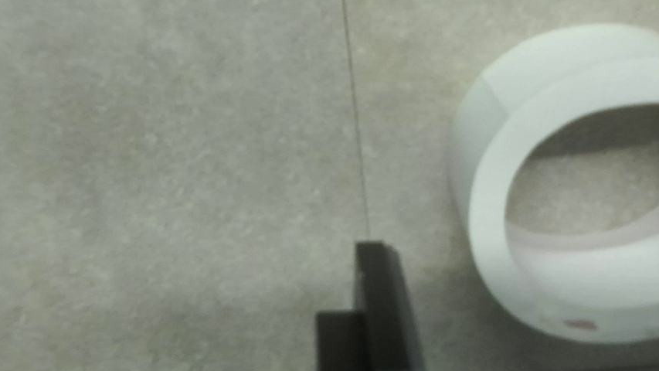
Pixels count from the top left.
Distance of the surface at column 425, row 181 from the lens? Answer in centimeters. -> 20.4 centimeters or so.
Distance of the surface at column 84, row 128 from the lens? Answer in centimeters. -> 20.2 centimeters or so.
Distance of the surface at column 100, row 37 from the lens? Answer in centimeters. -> 19.4 centimeters or so.
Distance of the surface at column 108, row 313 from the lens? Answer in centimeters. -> 21.9 centimeters or so.
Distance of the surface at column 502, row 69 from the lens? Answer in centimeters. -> 18.4 centimeters or so.
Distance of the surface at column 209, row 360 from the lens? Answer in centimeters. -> 22.3 centimeters or so.
